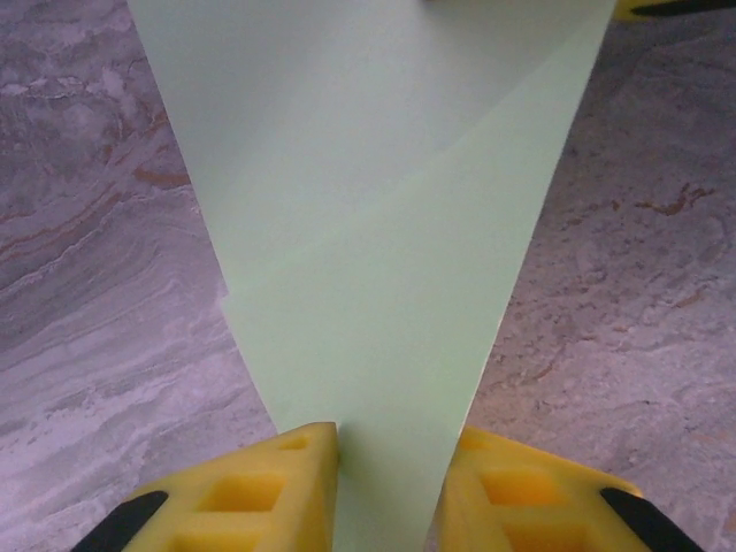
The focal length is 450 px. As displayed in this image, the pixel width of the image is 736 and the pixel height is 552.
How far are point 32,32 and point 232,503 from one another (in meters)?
0.14

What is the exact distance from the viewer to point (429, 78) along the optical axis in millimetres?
106

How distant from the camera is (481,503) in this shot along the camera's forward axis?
60 millimetres

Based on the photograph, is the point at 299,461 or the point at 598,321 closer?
the point at 299,461

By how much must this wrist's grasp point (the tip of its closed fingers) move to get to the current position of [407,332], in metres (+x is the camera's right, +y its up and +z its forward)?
(0.006, 0.023, 0.008)

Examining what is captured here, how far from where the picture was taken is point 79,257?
124 mm

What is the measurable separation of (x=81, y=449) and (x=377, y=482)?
8.5cm

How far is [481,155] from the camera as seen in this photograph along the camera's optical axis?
10.1cm

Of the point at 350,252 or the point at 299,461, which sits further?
the point at 350,252

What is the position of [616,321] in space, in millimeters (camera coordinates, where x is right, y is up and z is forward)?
(55, -10, 101)

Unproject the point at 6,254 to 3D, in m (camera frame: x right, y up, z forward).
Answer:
(-0.105, 0.006, 0.127)

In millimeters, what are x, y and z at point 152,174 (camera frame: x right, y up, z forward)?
(-60, 28, 121)

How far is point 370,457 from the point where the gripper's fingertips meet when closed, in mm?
4

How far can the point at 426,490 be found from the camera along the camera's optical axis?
0.09 metres

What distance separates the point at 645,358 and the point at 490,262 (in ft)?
0.13

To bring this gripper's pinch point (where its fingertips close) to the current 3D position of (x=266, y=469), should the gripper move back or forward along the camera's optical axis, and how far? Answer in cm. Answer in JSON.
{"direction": "back", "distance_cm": 2.2}

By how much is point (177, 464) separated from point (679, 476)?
0.12m

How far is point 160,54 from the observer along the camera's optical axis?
4.82 inches

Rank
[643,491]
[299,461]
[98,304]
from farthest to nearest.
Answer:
[98,304], [643,491], [299,461]

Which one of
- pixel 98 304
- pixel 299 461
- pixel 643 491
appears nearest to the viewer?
pixel 299 461

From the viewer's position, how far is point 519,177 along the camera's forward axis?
100mm

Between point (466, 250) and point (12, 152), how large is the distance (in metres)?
0.13

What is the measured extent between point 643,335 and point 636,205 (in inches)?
1.16

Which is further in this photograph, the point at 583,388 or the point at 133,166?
the point at 133,166

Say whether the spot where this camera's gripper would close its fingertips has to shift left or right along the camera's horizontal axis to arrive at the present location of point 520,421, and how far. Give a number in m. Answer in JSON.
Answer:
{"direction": "right", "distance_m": 0.032}

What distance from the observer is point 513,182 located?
100mm

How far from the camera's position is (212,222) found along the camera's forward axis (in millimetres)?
117
